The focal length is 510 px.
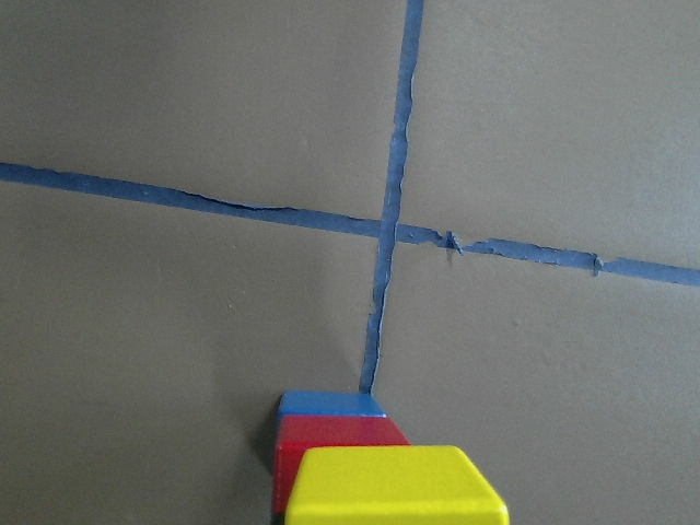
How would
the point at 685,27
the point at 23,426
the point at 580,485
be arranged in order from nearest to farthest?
the point at 23,426
the point at 580,485
the point at 685,27

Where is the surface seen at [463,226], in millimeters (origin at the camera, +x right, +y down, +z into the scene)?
(64, -22, 290)

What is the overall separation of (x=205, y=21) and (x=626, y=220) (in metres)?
0.267

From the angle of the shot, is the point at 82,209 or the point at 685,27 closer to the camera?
the point at 82,209

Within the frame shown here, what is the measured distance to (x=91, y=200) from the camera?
10.63 inches

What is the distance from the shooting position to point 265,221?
27.9 cm

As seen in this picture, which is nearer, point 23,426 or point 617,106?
point 23,426

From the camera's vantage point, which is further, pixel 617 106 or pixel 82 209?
pixel 617 106

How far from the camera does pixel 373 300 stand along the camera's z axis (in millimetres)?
283

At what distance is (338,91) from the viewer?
0.287 m

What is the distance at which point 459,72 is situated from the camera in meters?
0.295

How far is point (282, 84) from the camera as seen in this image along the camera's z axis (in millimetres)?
284

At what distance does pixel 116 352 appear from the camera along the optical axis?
10.52 inches

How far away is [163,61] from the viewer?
0.277 meters

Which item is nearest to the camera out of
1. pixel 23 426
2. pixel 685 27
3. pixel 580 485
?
pixel 23 426

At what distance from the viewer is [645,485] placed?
0.962ft

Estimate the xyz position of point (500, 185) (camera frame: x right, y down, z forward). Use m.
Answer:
(0.086, -0.046, 0.294)

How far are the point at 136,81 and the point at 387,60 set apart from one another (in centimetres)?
13.9

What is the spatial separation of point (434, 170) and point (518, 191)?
0.051 m

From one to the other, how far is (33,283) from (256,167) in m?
0.131

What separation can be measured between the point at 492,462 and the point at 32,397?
0.248 meters

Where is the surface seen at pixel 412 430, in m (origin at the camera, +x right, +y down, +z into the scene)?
(0.034, 0.091, 0.281)

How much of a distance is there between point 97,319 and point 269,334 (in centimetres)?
9.0
